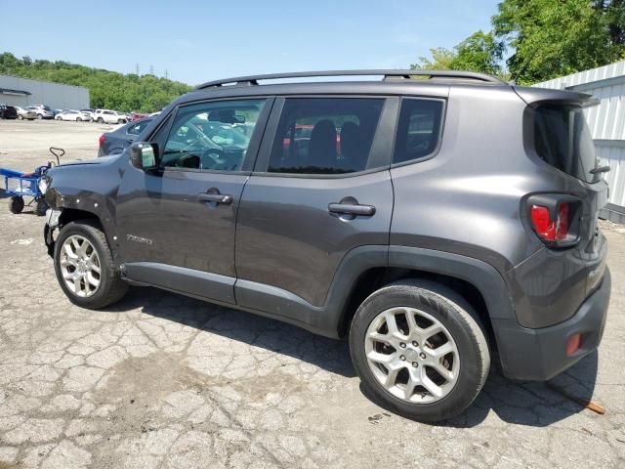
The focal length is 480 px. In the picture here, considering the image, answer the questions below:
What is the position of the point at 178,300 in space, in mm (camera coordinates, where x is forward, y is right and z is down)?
(4402, -1243, 610)

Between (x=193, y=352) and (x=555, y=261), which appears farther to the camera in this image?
(x=193, y=352)

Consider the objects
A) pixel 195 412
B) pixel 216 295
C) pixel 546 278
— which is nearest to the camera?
pixel 546 278

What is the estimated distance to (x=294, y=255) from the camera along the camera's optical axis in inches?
115

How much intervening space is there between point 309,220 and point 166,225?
1234 mm

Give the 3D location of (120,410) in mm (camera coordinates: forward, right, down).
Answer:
(2734, -1104, 1014)

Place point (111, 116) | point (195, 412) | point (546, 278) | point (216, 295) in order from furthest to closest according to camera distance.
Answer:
point (111, 116) → point (216, 295) → point (195, 412) → point (546, 278)

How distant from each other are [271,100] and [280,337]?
178cm

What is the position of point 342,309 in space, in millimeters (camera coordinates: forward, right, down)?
(2818, 177, 443)

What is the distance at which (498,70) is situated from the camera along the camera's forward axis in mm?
22672

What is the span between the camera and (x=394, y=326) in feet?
8.68

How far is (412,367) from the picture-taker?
2.64 meters

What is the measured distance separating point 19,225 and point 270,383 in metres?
5.98

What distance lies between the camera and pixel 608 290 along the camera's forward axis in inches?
110

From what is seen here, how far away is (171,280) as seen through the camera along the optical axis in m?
3.54

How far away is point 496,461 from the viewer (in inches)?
93.5

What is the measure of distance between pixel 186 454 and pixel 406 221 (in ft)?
5.38

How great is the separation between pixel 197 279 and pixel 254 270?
0.52 m

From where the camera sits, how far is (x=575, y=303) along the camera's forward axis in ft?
8.02

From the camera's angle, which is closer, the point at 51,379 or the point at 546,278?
the point at 546,278

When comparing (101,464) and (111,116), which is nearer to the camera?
(101,464)

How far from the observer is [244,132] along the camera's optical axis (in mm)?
3320

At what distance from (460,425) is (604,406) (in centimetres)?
96
